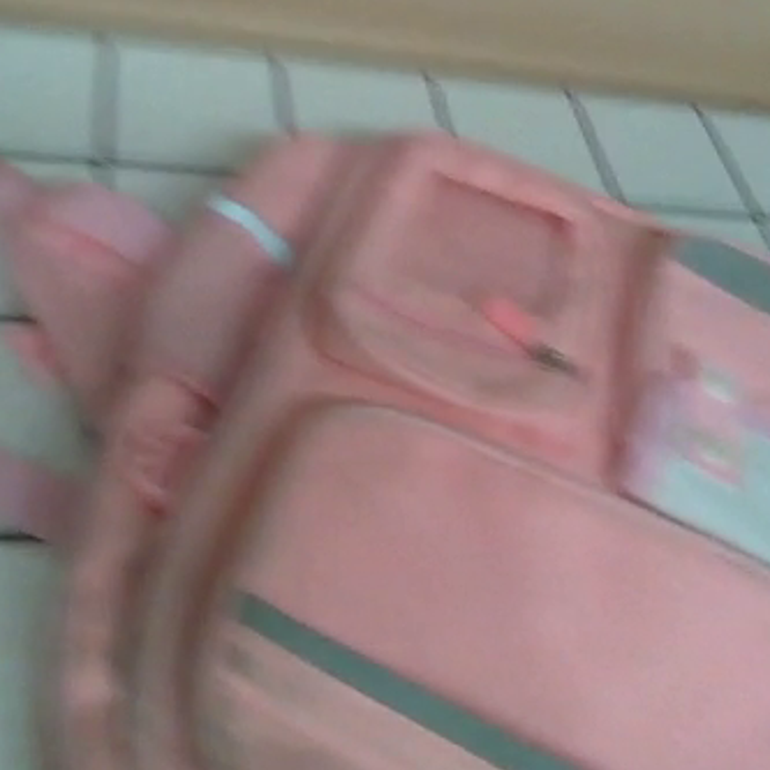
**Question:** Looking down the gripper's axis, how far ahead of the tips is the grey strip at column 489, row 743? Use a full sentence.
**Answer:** For the fingertips to be even with the grey strip at column 489, row 743, the arm must advance 110 mm.

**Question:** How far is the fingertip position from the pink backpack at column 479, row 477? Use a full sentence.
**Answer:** The gap between the jaw tips and the pink backpack is about 233 mm.

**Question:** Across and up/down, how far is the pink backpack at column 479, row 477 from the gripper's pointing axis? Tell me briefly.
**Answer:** You'd move 50 mm to the right and 130 mm down.

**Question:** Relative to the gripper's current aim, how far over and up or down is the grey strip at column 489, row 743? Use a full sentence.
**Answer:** The lateral and vertical move bringing the gripper in line with the grey strip at column 489, row 743 is 45 mm to the right and 168 mm down.

